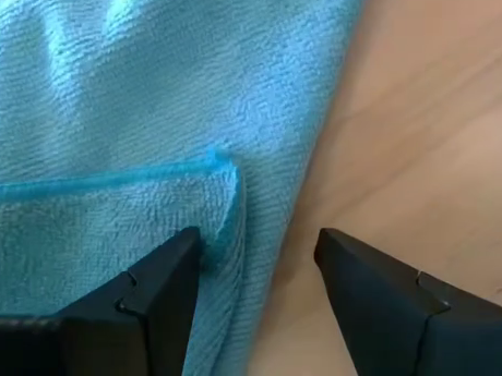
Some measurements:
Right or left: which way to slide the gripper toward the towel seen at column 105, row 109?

left

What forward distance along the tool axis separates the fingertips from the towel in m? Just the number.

0.019

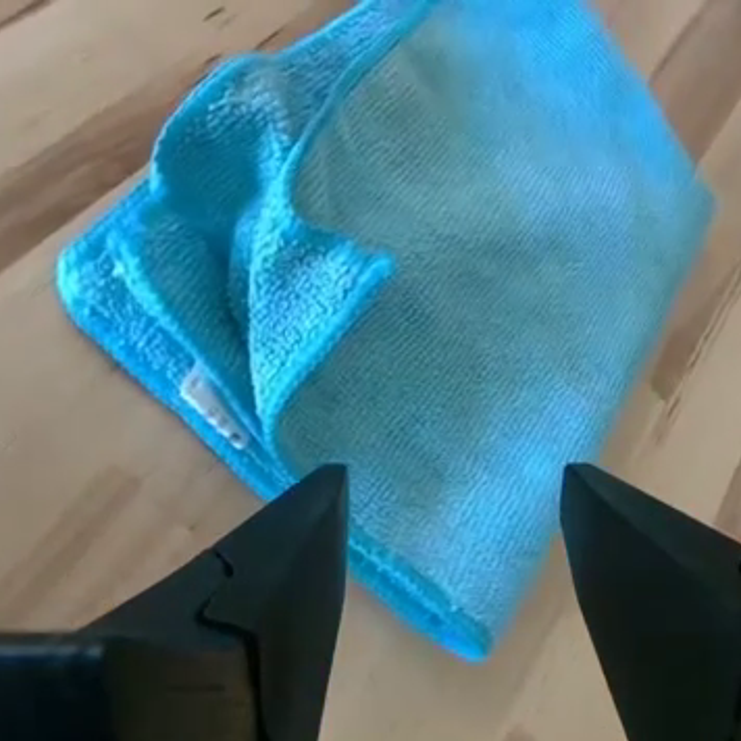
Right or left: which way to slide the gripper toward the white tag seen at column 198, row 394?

left

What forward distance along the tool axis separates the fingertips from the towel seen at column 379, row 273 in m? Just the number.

0.042

